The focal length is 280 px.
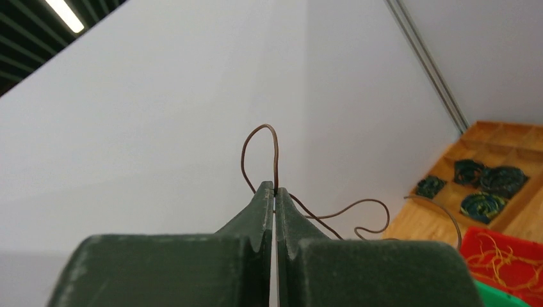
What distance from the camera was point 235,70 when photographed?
66.5cm

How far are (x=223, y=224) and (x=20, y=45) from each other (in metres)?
2.920

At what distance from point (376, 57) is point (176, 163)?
639 mm

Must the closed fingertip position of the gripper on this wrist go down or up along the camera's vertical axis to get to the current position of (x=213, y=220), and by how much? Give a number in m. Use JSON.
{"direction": "down", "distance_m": 0.141}

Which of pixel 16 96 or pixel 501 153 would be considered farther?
pixel 501 153

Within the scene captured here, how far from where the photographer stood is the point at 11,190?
52.1cm

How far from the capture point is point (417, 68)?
0.886m

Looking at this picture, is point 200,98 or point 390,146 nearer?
point 200,98

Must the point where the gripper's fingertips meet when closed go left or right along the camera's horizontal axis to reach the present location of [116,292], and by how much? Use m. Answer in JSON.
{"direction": "left", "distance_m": 0.017}

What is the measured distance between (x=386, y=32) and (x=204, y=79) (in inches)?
22.17

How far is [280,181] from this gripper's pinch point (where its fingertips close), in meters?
0.596

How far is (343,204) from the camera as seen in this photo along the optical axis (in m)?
0.831

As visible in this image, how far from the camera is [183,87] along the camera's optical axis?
2.042 ft

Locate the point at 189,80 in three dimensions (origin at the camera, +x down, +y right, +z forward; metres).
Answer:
(-0.172, -0.197, 0.627)

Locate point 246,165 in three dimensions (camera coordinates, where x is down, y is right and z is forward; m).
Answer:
(0.024, -0.076, 0.702)

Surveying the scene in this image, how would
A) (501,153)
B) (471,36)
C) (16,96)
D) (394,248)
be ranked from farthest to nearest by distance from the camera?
(501,153)
(471,36)
(16,96)
(394,248)

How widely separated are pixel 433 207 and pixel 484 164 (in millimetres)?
180

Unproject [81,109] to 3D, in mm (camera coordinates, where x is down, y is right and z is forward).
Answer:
(-94, -392, 550)

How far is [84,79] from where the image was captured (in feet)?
1.790

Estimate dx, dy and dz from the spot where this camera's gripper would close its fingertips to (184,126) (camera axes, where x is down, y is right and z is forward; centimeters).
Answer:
(-8.7, -21.1, 48.4)

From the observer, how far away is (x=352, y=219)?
0.850 metres

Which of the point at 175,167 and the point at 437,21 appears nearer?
the point at 175,167

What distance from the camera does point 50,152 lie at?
1.766 ft

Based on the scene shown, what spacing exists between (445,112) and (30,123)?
1.148 metres

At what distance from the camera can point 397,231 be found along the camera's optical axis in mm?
867

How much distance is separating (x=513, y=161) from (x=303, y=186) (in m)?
0.581

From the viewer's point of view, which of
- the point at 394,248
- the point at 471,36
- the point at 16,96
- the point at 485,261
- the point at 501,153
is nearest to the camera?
the point at 394,248
